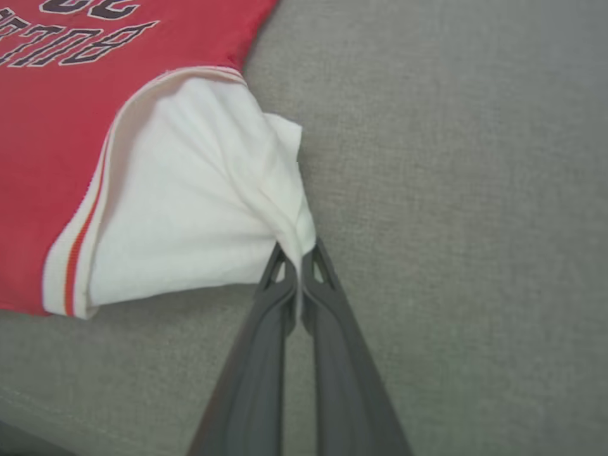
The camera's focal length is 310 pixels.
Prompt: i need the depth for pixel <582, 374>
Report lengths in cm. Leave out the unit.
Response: 13.6

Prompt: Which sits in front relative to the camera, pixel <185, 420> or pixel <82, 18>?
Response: pixel <185, 420>

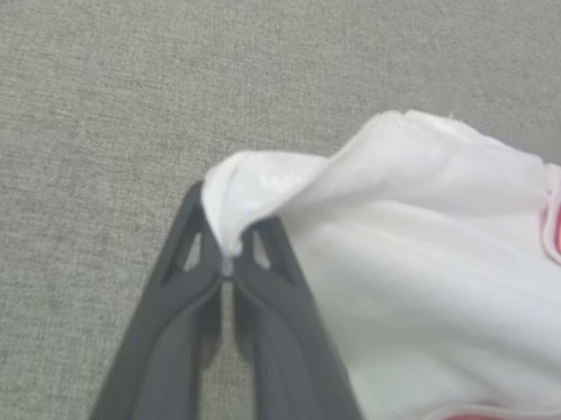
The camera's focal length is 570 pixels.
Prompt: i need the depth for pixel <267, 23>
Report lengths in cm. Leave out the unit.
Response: 25.3

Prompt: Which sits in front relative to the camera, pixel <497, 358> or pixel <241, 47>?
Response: pixel <497, 358>

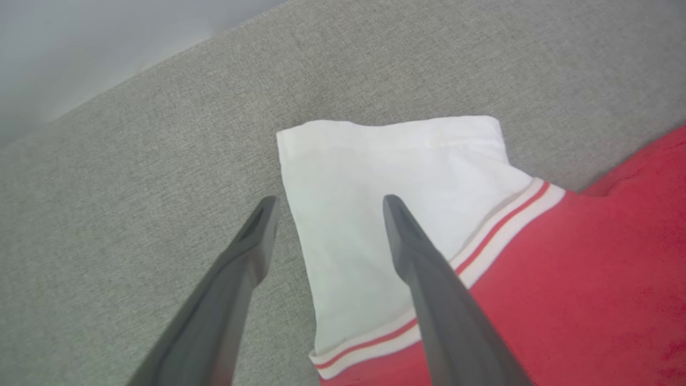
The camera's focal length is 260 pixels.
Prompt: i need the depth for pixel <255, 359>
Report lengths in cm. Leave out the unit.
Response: 14.1

